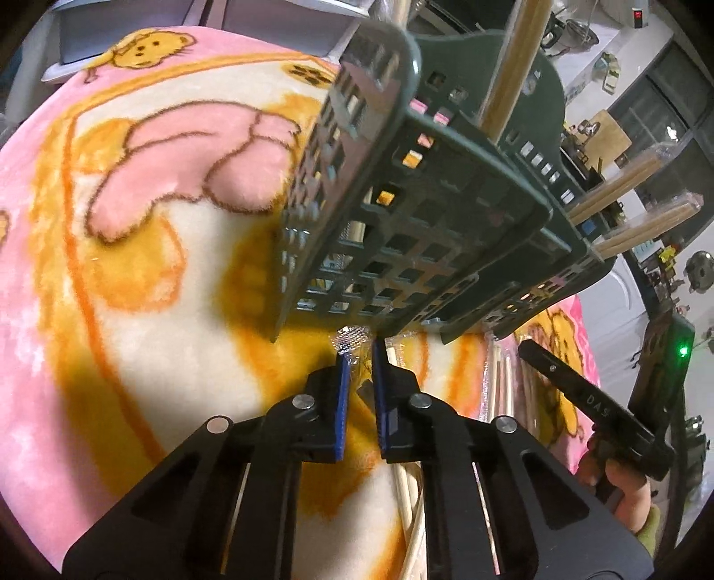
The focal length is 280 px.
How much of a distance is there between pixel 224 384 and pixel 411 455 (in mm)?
78

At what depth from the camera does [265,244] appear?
0.466ft

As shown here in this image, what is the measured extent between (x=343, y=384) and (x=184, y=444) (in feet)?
0.183

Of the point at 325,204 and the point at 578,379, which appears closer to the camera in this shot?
the point at 325,204

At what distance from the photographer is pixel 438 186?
6.2 cm

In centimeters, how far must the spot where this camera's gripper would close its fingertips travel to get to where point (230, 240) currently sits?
8.7

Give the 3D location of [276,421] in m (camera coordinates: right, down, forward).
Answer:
(-0.023, 0.039, 0.069)

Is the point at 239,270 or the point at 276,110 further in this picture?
the point at 276,110

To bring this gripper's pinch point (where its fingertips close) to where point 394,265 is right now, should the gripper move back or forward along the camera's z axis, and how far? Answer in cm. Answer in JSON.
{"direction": "back", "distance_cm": 3.9}

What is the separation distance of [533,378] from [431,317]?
150mm

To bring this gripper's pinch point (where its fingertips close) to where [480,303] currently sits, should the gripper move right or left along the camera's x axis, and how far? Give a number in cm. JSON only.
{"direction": "right", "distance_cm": 6.5}

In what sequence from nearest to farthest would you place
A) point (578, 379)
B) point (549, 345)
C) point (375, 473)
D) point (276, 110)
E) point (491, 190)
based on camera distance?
point (491, 190) < point (375, 473) < point (578, 379) < point (276, 110) < point (549, 345)

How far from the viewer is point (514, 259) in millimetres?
109

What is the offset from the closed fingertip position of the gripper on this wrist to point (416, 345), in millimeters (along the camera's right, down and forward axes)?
(35, 1, 26)

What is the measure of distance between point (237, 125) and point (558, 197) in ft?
0.822

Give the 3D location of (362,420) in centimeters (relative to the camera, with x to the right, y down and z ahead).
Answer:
(0.3, 6.4, 12.0)

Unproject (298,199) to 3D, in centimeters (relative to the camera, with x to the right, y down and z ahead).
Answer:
(-2.4, -3.5, 10.9)

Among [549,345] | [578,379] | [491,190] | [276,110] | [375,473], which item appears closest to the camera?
[491,190]

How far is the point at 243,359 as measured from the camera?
4.27 inches

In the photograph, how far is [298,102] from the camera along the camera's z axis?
0.239m

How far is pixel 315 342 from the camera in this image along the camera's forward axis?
0.129 meters

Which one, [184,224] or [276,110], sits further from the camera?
[276,110]

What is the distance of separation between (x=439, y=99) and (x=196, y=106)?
19.9 cm

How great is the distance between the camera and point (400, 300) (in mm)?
114

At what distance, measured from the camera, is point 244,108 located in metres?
0.194

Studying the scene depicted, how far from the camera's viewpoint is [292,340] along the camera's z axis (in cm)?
12.4

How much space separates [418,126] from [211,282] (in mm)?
111
